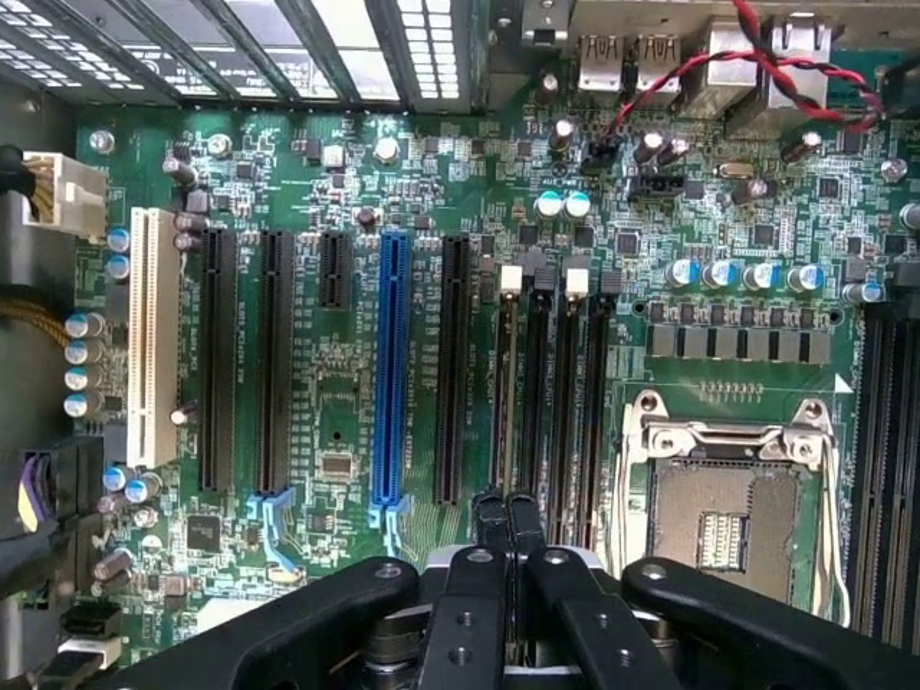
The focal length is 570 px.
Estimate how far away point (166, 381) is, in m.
0.19
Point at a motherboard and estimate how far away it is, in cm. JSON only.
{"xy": [378, 316], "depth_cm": 19.0}
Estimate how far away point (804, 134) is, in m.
0.18
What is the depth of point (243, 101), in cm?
19.1
